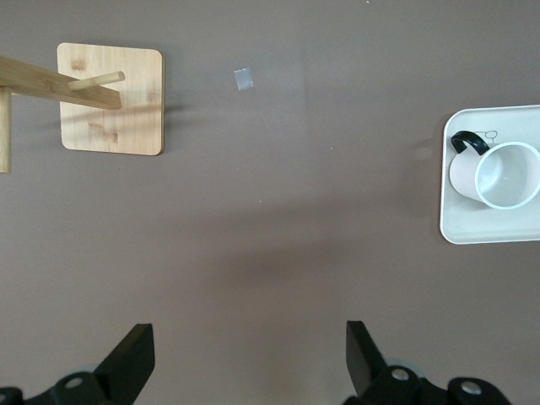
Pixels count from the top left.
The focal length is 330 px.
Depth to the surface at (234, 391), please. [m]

around 0.61 m

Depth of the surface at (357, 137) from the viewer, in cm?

around 52 cm

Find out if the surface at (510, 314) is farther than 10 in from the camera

yes

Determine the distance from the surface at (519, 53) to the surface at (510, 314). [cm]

around 44 cm

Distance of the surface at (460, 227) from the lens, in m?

around 0.55 m

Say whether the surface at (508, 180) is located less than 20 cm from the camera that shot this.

no

